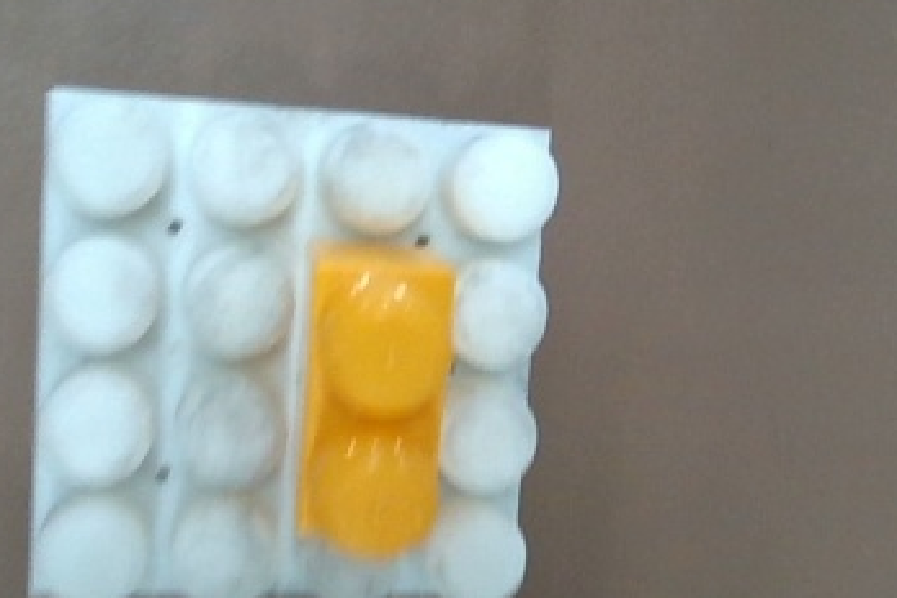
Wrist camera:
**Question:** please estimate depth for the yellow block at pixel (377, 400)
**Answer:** Estimated at 20.7 centimetres.

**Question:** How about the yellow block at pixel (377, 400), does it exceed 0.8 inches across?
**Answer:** yes

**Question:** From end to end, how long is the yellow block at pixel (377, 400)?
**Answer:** Somewhere around 6.7 centimetres.

